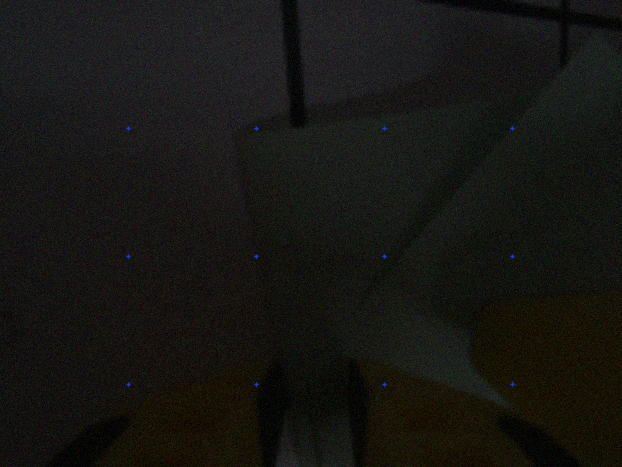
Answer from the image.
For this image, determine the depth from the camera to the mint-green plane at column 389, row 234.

Roughly 10.2 cm from the viewpoint.

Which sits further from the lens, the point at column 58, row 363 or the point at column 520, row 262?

The point at column 520, row 262 is more distant.

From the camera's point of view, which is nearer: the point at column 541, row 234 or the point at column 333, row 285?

The point at column 333, row 285 sits closer.

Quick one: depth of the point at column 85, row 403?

Close to 7.6 cm.

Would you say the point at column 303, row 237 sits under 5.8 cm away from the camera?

No

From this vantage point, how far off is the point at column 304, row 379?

9.6 cm.

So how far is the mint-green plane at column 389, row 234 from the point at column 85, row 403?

7.8 cm

